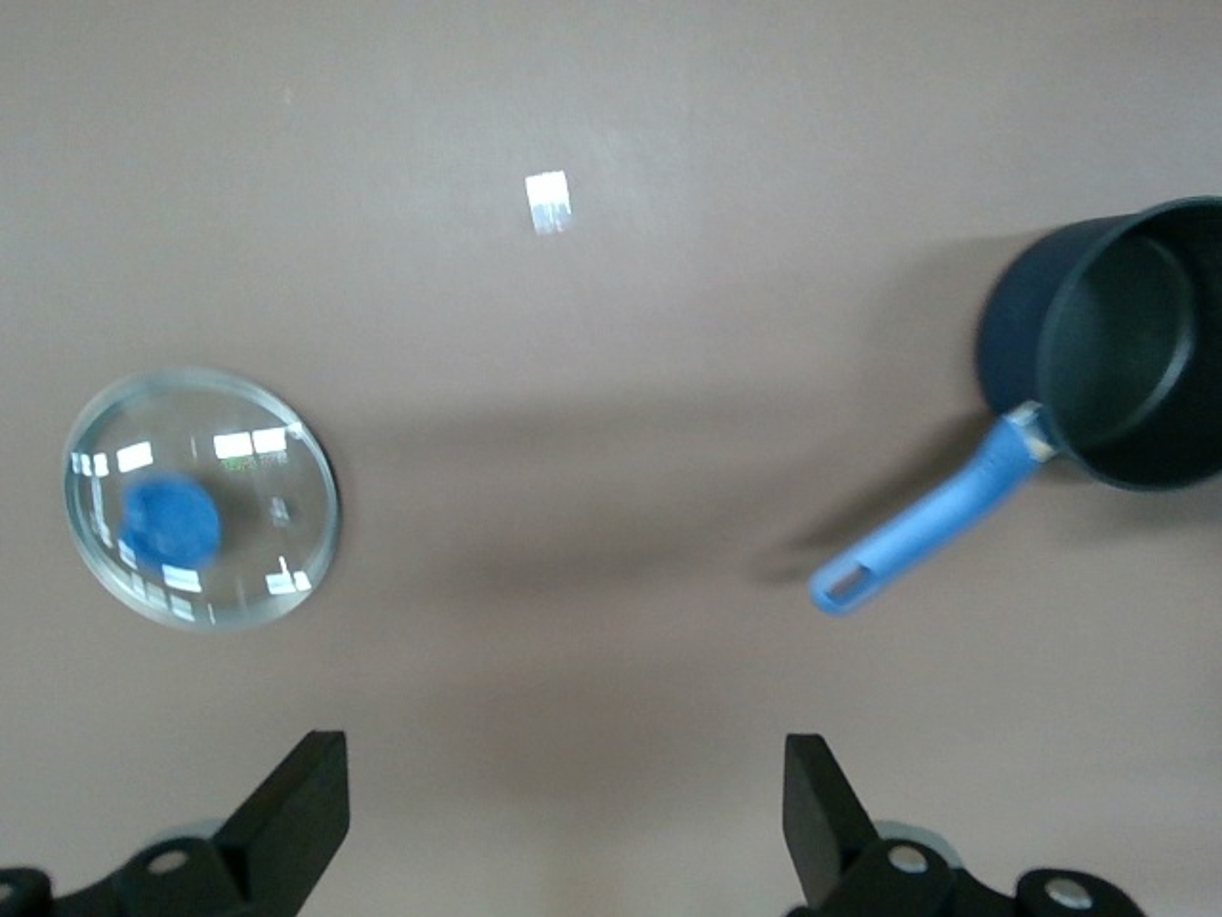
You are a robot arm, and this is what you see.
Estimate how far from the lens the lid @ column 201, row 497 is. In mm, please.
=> 429
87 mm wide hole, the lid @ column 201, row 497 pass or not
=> no
